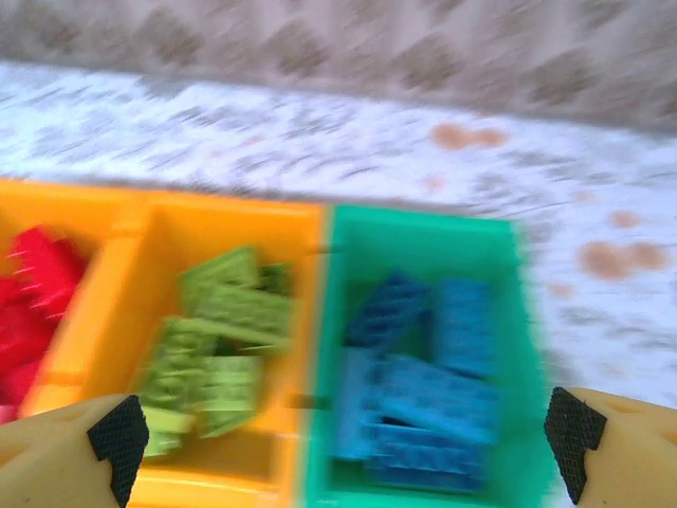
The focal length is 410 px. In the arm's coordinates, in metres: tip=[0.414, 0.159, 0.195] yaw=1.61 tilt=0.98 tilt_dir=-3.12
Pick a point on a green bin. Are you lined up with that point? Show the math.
Green bin: at (423, 229)
Where the gripper would land if lowered vertically: (340, 466)
Gap right in the image ≈ 0.054 m
Gap up in the image ≈ 0.131 m
Image right, in the arm's axes = (cos(yaw), sin(yaw)) = (cos(1.61), sin(1.61)) = (-0.039, 0.999)
Image up, in the arm's axes = (-sin(yaw), cos(yaw)) = (-0.999, -0.039)
Move = gap right × image right + gap up × image up = 0.054 × (-0.039, 0.999) + 0.131 × (-0.999, -0.039) = (-0.133, 0.049) m
Goal = tip + move = (0.414, 0.159) + (-0.133, 0.049) = (0.281, 0.208) m
Distance to move = √((-0.133)² + 0.049²) = 0.142 m
Lined up (within 0.02 m)? 0.142 ≥ 0.02, so no
